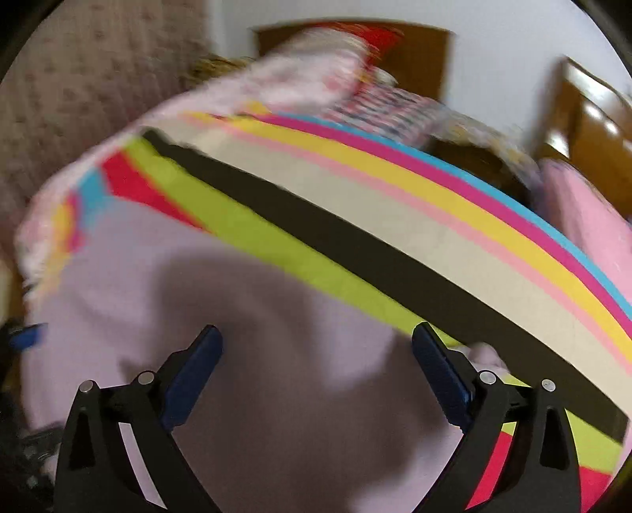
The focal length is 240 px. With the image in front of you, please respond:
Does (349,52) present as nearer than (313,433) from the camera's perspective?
No

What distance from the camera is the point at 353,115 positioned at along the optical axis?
2.688 ft

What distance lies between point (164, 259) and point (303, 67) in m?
1.189

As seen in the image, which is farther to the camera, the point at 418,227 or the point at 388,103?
the point at 388,103

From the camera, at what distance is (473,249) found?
0.684 ft

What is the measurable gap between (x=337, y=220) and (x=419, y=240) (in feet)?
0.265

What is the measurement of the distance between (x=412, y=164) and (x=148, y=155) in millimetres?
432

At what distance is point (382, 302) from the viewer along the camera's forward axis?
0.180 metres

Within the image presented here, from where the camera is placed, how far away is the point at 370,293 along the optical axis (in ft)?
0.606

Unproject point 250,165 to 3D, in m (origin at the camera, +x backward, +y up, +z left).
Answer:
(-0.296, 0.126, 0.089)

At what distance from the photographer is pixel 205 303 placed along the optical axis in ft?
0.418

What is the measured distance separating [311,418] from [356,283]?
113 millimetres

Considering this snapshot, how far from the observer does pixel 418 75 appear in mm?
996

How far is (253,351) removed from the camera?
4.54 inches

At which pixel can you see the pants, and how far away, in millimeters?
(244, 355), 113 millimeters

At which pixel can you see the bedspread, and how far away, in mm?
(395, 221), 230 mm

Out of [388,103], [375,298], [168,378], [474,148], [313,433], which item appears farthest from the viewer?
[388,103]

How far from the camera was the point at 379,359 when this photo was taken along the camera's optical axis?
0.381ft

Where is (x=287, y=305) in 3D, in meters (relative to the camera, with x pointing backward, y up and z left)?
(-0.132, -0.024, 0.017)
